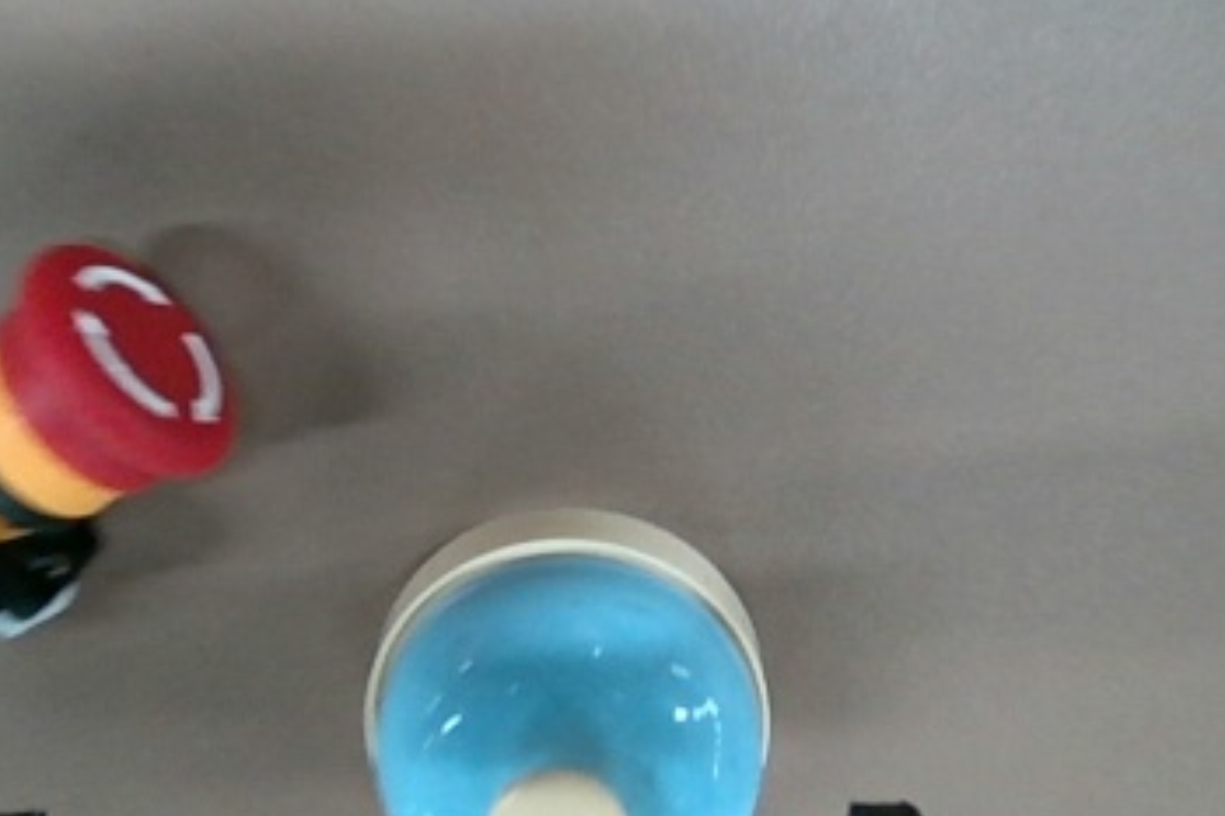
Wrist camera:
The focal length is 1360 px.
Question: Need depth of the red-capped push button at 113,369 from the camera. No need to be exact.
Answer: approximately 18 centimetres

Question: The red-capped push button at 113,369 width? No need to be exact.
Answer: approximately 4 centimetres

